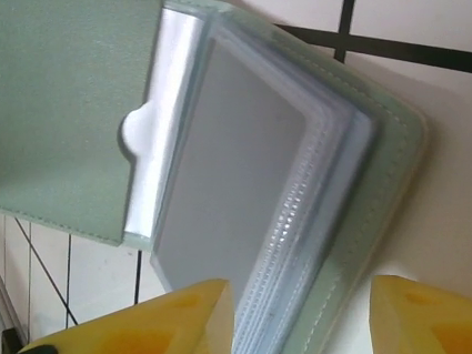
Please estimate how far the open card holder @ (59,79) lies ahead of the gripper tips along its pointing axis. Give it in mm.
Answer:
Approx. 67 mm.
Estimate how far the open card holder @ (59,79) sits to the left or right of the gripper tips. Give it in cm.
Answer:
7.8 cm to the left, more or less.
